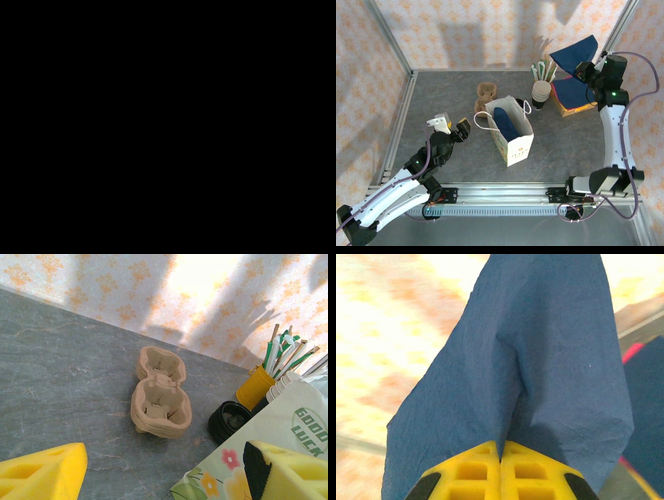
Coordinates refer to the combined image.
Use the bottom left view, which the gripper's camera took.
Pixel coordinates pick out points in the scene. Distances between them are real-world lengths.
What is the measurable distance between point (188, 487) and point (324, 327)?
747 millimetres

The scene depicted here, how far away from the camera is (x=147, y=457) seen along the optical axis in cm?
34.4

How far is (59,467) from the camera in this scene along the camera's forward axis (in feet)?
0.236

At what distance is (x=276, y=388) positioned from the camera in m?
0.441

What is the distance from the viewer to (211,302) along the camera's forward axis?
60.2cm

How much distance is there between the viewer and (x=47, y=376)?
0.378 m

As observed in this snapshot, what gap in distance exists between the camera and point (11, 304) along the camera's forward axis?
477 mm

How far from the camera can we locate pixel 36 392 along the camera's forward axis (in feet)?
1.136

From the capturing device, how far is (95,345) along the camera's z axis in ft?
1.625

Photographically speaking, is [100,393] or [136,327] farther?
[136,327]

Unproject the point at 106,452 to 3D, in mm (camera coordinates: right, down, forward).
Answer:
(-88, 120, 323)

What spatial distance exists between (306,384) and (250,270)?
0.514m

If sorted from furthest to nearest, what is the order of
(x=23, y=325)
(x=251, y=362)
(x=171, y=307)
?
(x=251, y=362), (x=171, y=307), (x=23, y=325)

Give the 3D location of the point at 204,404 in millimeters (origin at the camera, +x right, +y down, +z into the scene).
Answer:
(107, 68, 507)

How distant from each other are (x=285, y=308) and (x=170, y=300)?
0.369m

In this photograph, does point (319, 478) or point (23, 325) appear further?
point (23, 325)

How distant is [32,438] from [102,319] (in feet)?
1.318
